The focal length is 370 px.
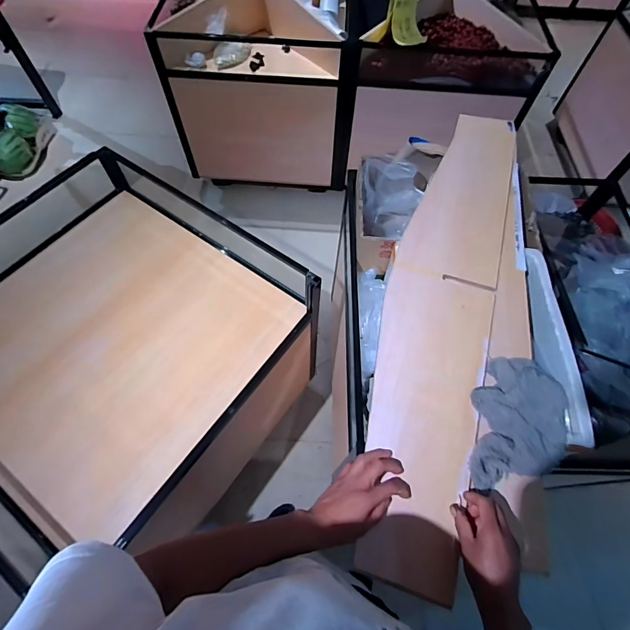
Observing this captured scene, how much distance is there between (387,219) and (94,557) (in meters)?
0.98

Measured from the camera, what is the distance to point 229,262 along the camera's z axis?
1.10 meters

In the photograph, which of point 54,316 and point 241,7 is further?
point 241,7

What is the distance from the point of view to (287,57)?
5.398 feet

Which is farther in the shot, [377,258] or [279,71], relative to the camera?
[279,71]

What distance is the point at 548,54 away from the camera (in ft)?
5.03

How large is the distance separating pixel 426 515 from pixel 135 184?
1207mm

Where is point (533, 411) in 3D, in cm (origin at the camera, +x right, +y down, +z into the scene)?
(34.9, 15.4, 59.4)

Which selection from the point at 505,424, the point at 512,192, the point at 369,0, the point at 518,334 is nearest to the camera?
the point at 505,424

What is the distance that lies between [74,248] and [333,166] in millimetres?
1283

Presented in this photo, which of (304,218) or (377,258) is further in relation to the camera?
(304,218)

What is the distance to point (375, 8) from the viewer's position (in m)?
1.84

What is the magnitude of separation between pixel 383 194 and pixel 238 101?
1.09 metres

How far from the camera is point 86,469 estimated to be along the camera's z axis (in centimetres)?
83.4

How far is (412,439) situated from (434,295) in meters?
0.28

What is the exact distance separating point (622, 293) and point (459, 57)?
128.7 centimetres

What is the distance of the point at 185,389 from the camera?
918mm

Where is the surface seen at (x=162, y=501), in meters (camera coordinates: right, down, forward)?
(-0.338, 0.414, 0.823)

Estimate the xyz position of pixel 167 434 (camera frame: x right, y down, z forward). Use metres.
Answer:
(-0.342, 0.275, 0.860)

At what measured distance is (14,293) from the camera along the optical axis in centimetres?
111.3

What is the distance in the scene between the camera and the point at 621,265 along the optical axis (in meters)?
0.81

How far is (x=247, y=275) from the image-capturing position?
1.09 meters

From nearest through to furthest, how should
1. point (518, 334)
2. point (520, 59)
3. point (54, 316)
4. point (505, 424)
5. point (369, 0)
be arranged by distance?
point (505, 424), point (518, 334), point (54, 316), point (520, 59), point (369, 0)
